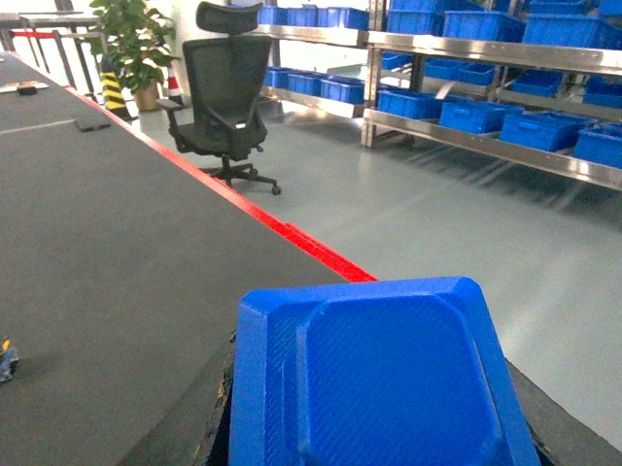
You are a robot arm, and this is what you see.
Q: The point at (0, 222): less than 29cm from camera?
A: Nope
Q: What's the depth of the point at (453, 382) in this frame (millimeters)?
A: 65mm
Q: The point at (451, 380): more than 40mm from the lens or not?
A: Yep
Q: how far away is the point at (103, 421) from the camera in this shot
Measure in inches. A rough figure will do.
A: 15in
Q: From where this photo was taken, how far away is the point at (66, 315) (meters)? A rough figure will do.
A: 0.50m
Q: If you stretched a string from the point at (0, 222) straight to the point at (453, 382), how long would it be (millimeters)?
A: 891mm
